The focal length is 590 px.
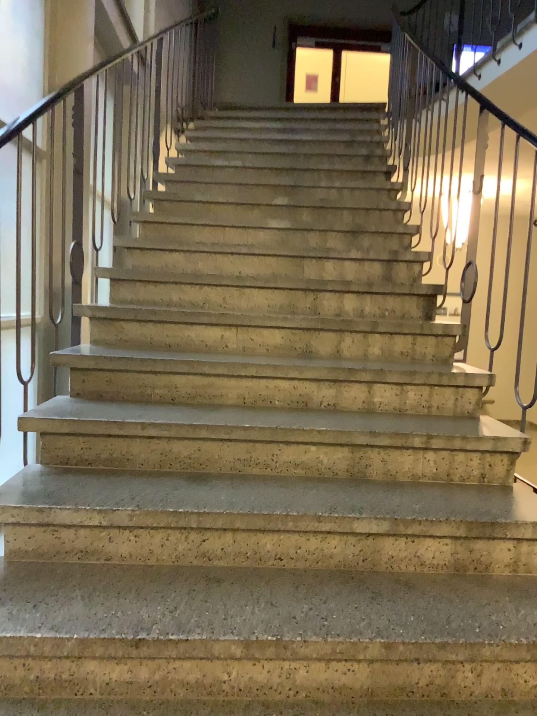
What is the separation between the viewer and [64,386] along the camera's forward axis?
2.23 meters

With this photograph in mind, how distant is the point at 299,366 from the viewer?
2270mm

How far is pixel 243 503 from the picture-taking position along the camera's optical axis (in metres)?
1.63

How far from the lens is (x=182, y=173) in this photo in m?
4.04

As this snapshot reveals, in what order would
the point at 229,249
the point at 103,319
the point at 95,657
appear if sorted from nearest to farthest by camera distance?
the point at 95,657, the point at 103,319, the point at 229,249

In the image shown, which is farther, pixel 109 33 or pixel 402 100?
pixel 402 100

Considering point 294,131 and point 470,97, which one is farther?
point 294,131

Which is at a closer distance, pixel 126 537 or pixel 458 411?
pixel 126 537

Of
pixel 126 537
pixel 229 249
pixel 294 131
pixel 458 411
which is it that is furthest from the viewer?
pixel 294 131

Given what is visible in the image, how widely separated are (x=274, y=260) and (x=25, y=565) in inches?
72.9

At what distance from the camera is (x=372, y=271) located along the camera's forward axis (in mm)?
2963

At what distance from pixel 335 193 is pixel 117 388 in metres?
2.21

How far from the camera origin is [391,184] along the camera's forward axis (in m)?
3.96

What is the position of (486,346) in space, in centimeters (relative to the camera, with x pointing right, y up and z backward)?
(85, 1, -230)

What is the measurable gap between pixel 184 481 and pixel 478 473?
944 mm

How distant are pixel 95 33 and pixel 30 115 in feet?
3.85

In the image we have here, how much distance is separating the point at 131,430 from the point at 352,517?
0.74 m

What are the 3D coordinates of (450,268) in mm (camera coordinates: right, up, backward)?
(826, 369, -2684)

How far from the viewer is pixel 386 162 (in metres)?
4.24

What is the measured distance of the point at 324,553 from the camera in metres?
1.61

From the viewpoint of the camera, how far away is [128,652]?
1285 mm

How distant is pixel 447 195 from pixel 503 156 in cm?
60

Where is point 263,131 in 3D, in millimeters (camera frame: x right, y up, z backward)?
(-37, 1793, -4871)
